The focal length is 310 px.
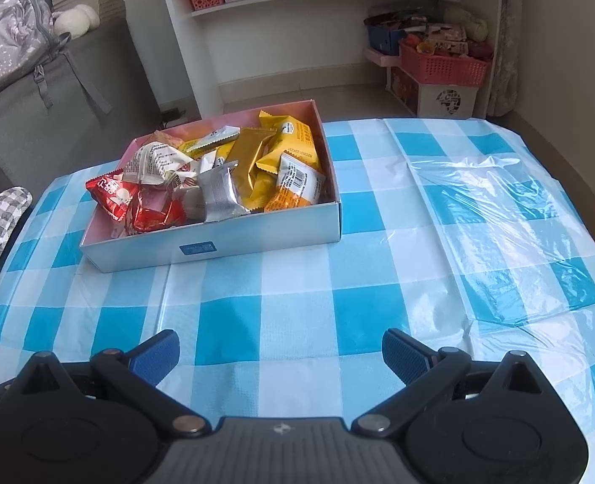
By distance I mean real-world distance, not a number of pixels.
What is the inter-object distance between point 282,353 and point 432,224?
7.06 inches

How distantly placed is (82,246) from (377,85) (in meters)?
1.317

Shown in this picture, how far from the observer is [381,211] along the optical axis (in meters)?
0.295

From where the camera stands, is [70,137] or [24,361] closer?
[24,361]

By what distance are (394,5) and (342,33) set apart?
25.4 cm

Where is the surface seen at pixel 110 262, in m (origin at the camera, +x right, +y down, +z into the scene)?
(-0.186, 0.018, 0.274)

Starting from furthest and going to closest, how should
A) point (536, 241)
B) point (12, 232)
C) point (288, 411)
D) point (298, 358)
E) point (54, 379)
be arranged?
point (12, 232) > point (536, 241) > point (298, 358) > point (288, 411) > point (54, 379)

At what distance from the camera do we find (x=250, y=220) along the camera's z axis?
0.247 m

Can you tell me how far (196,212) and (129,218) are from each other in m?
0.062

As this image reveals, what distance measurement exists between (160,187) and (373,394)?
26.7 cm

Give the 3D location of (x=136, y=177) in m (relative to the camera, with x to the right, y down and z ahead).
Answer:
(-0.172, -0.071, 0.301)

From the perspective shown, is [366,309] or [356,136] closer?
[366,309]

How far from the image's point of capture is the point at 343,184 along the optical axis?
32.6cm

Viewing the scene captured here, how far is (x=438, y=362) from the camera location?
80 mm

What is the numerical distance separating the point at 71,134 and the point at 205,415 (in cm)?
69.9

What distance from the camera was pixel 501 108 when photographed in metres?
0.890

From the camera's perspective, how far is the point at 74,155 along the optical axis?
573mm

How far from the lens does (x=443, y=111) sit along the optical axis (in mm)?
962

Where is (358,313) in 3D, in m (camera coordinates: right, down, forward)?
(0.047, 0.053, 0.230)

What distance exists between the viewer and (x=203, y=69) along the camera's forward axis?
90.9 cm

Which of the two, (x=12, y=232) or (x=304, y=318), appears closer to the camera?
(x=304, y=318)

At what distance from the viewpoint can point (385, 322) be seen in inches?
8.75

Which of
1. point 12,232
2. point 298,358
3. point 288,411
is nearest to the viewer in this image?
point 288,411
